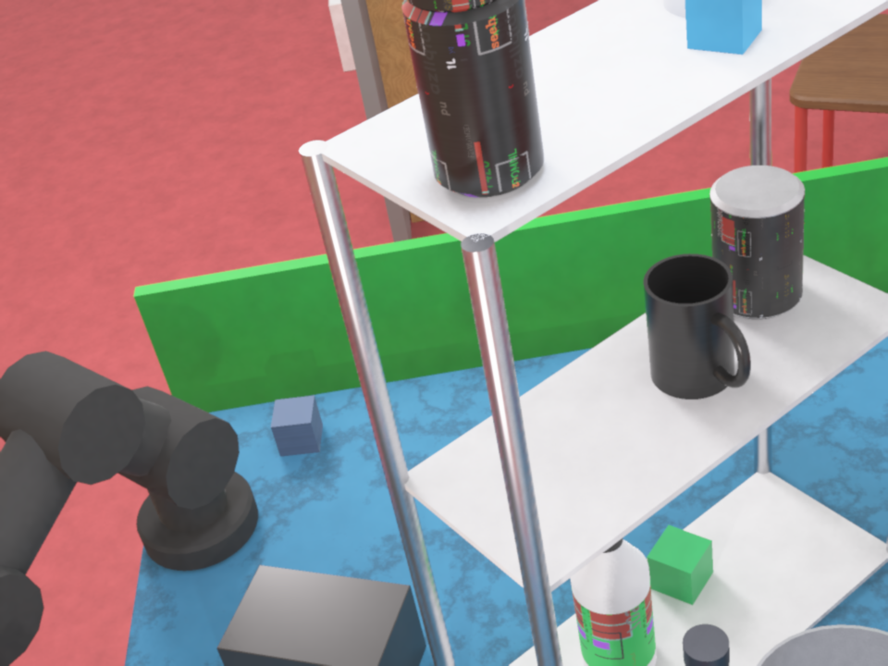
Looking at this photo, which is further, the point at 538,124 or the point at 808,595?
the point at 808,595

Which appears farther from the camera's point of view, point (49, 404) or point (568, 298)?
point (568, 298)

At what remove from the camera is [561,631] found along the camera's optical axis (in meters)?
1.222

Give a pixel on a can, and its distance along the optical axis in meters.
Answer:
(760,238), 1.017 meters

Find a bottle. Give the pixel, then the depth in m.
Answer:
(615, 609), 1.095 m

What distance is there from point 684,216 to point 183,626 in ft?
2.485

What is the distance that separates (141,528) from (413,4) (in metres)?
0.863

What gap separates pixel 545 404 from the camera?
3.386 feet

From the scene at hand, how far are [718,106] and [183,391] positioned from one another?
3.448ft

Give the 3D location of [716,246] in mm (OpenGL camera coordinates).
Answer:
(224, 71, -1053)

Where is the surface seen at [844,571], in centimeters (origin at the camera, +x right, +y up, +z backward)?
(38.3, -22.8, -122.4)

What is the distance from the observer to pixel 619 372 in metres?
1.049

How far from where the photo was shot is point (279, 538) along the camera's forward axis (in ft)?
4.542

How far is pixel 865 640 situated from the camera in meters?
1.071

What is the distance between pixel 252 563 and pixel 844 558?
1.979 ft

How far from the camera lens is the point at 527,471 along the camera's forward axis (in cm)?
79.9

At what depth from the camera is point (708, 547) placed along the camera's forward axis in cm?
121.5

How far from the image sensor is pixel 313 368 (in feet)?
5.469

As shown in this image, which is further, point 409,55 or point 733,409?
point 409,55
